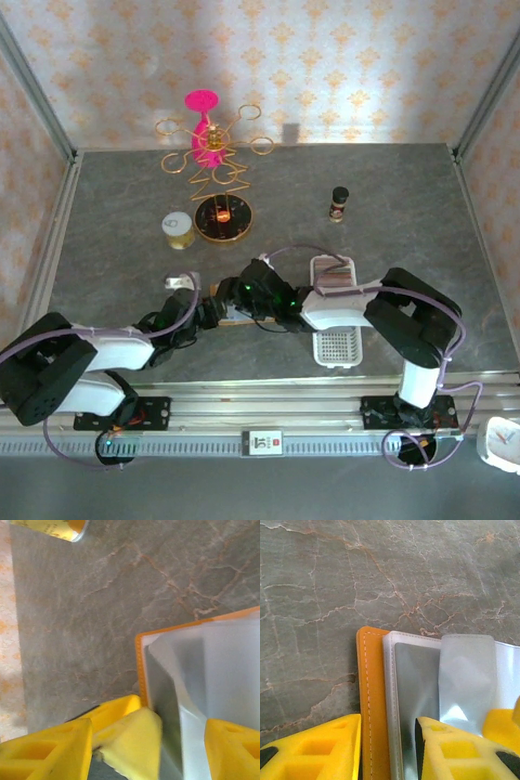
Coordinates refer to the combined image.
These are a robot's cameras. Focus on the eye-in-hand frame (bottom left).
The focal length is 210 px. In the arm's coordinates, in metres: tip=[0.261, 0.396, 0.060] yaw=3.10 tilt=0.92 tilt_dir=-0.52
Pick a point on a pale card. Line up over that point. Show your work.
Pale card: at (195, 700)
Where the gripper would land: (191, 712)
Offset right in the picture ≈ 0.001 m
Offset up in the picture ≈ 0.007 m
Picture right, in the arm's axes = (cos(yaw), sin(yaw)) = (cos(3.10), sin(3.10)) = (-0.999, 0.042)
Picture up, in the arm's axes = (-sin(yaw), cos(yaw)) = (-0.042, -0.999)
Move = offset right × picture right + offset up × picture up = 0.001 × (-0.999, 0.042) + 0.007 × (-0.042, -0.999) = (-0.001, -0.007) m
Goal = tip + move = (0.261, 0.396) + (-0.001, -0.007) = (0.260, 0.389) m
Distance to move = √((-0.001)² + (-0.007)²) = 0.007 m
Lined up before moving (within 0.02 m)? 0.007 < 0.02, so yes
